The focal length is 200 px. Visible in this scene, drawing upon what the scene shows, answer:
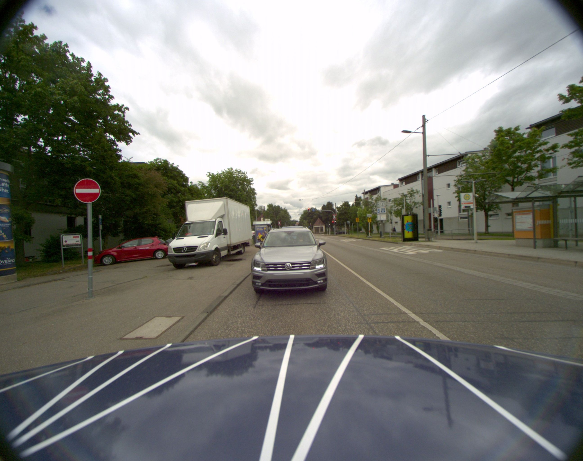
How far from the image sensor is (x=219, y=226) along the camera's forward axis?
35.6ft

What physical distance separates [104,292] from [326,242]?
22410 mm

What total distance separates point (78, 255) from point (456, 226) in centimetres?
4198

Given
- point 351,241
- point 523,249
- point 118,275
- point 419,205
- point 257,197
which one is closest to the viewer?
point 118,275

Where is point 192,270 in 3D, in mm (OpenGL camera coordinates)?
(-4553, -1700, -9314)

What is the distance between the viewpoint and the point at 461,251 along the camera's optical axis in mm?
10804

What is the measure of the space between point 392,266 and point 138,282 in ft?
32.8

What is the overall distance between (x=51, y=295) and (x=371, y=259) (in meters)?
12.1

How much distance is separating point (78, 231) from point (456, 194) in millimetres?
42527

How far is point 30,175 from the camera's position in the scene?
38.2ft

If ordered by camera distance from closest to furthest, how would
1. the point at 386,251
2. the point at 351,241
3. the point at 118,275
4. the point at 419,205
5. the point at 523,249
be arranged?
the point at 118,275 < the point at 523,249 < the point at 386,251 < the point at 351,241 < the point at 419,205

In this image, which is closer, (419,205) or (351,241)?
(351,241)

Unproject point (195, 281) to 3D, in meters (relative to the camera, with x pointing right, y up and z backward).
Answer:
(-3.34, -1.67, -7.02)

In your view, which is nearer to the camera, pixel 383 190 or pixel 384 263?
pixel 384 263

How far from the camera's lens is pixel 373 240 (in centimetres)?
2327

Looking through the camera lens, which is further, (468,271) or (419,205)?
(419,205)

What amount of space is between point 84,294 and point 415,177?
43286 millimetres

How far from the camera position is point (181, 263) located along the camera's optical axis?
853 centimetres

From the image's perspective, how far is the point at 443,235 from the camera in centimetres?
2777

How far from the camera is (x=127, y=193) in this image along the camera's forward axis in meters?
14.5

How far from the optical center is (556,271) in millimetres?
6480

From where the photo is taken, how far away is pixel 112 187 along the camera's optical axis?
548 inches

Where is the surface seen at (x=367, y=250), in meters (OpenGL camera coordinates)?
(5.55, -1.32, -15.18)
